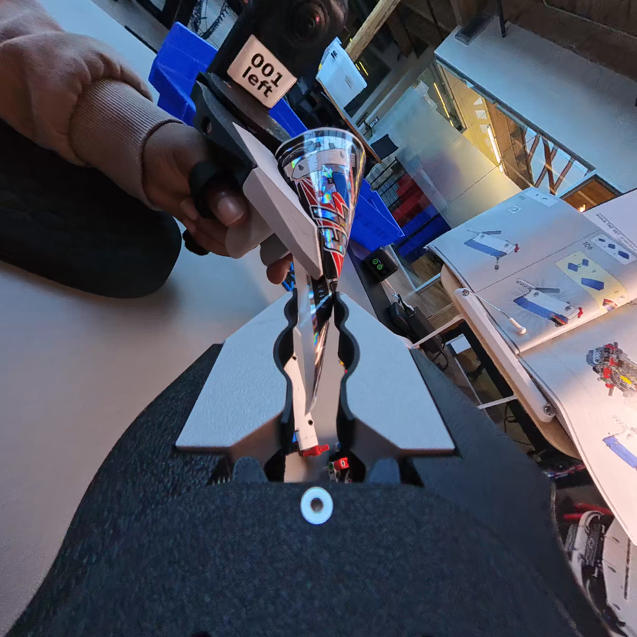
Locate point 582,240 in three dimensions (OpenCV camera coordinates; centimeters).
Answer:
(38.3, -11.4, 38.9)

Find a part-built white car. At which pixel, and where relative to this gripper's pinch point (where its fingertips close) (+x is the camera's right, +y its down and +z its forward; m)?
(603, 568), offset (0.372, 0.341, 0.196)

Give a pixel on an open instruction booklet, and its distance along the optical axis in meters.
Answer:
[551,275], 0.391 meters

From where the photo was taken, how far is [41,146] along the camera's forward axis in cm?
19.6

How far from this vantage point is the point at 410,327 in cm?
61.9

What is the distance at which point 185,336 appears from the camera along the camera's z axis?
0.226m

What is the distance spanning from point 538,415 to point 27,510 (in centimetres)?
48.9

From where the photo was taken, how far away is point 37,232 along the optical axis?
171 mm

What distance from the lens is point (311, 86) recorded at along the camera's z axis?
283.2 cm

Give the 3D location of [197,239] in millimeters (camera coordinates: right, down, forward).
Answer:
(-97, -63, 213)

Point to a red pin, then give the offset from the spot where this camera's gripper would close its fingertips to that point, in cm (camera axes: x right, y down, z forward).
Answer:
(315, 451), offset (-0.3, 13.3, 8.7)

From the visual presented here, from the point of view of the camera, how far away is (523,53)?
381.9cm

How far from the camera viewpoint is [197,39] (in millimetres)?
367

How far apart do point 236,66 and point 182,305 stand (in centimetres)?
18.0

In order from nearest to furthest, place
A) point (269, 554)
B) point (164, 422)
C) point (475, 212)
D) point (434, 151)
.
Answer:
point (269, 554) → point (164, 422) → point (475, 212) → point (434, 151)

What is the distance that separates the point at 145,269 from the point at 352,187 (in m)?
0.173

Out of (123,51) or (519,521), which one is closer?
(519,521)

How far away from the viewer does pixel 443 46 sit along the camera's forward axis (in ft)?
15.454

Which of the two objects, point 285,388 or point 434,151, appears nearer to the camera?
point 285,388

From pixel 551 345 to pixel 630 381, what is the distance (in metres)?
0.086
